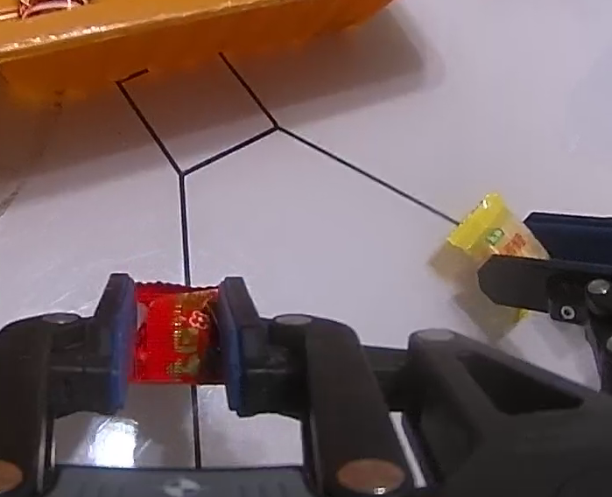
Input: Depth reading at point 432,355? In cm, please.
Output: 9.6 cm
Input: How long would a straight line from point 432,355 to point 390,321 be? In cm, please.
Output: 13.5 cm
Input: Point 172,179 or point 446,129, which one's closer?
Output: Point 172,179
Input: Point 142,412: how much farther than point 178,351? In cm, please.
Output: 4.8 cm
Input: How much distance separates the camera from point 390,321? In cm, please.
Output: 23.0 cm
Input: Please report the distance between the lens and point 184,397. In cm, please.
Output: 19.5 cm
